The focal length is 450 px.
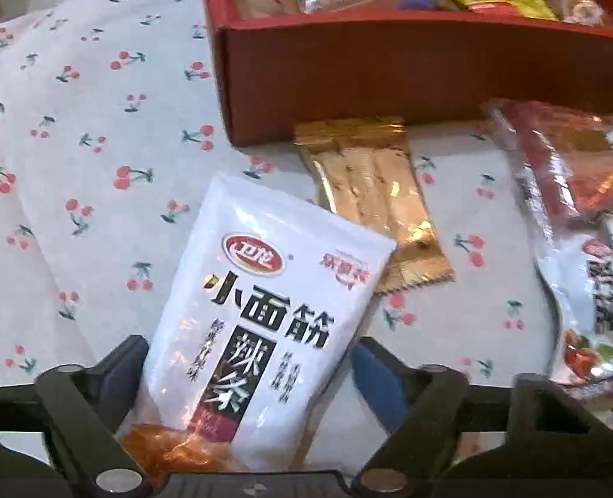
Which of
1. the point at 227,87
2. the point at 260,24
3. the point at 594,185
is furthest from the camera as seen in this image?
the point at 594,185

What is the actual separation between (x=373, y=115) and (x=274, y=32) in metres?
0.072

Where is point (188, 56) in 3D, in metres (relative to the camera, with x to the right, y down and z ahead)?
(-0.060, -0.102, 0.215)

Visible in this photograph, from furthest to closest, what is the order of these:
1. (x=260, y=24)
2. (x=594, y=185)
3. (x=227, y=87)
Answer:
(x=594, y=185)
(x=227, y=87)
(x=260, y=24)

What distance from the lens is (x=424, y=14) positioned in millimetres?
143

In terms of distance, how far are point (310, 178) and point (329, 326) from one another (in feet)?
0.229

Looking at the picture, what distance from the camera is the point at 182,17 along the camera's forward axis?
0.227 metres

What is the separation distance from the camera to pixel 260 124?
0.181 m

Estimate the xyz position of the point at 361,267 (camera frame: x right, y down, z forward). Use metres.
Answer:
(0.020, 0.007, 0.161)

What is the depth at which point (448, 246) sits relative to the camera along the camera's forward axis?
0.185 metres

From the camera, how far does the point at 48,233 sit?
0.558ft

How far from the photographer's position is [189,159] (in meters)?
0.190

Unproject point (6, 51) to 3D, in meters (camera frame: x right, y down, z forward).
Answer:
(-0.174, -0.118, 0.203)

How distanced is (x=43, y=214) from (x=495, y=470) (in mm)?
191

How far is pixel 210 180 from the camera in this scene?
0.611 feet

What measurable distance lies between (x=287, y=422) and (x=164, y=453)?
40mm

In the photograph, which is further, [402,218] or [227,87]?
[402,218]

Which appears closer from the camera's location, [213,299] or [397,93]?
[213,299]

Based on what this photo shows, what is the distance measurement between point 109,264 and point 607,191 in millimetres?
229

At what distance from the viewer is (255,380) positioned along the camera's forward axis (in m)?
0.138

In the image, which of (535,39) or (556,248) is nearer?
(535,39)

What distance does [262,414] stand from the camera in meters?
0.134

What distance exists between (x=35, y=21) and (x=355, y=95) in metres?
0.211
